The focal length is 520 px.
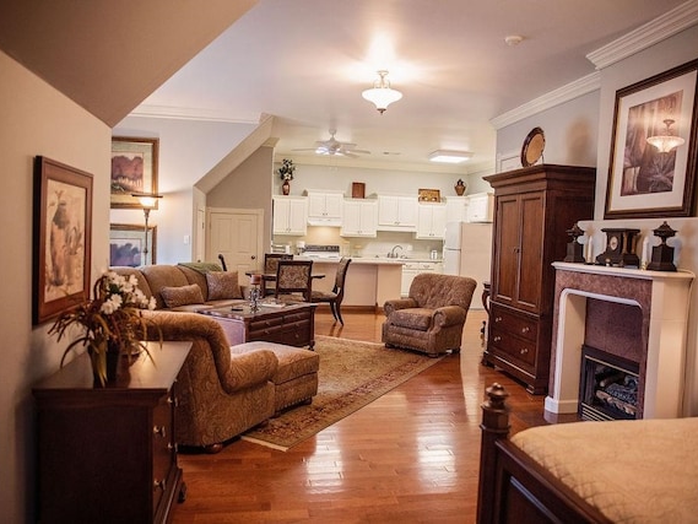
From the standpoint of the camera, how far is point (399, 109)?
20.7 ft

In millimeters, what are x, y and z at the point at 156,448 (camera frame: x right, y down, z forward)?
(-774, 749, 2077)

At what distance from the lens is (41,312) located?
1986 millimetres

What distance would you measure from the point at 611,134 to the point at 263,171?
544 cm

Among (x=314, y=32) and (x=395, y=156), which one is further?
(x=395, y=156)

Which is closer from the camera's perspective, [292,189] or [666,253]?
[666,253]

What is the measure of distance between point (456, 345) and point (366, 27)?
3850mm

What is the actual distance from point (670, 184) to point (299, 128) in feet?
17.2

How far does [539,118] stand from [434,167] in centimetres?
530

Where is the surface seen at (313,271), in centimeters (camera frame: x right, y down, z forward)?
(-62, 17, 902)

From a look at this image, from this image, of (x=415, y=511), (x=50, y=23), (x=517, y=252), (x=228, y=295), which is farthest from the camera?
(x=228, y=295)

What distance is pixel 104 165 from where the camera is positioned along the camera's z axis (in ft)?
9.07

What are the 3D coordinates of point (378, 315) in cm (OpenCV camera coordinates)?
(50, 91, 873)

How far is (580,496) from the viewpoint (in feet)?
4.72

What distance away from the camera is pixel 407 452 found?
332 cm

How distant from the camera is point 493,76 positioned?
192 inches

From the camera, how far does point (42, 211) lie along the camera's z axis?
195 cm

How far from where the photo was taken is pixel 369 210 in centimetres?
1058

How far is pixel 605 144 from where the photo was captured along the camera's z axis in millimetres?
4111

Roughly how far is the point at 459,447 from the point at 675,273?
173cm

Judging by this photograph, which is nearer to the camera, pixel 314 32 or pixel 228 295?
pixel 314 32

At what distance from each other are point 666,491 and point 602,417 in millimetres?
2755

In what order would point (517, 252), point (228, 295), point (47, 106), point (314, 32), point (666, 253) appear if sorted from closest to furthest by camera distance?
point (47, 106)
point (666, 253)
point (314, 32)
point (517, 252)
point (228, 295)
